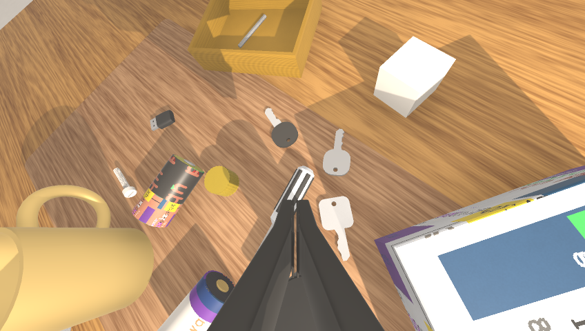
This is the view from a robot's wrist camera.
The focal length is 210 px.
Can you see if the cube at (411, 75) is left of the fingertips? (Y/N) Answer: N
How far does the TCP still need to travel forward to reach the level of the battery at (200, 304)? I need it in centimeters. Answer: Approximately 2.5 cm
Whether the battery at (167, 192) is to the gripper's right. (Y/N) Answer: N
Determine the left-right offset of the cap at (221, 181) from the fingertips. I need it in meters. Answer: Left by 0.066 m
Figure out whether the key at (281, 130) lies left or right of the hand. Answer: Left
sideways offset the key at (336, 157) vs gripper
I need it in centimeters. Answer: Right by 3.7 cm
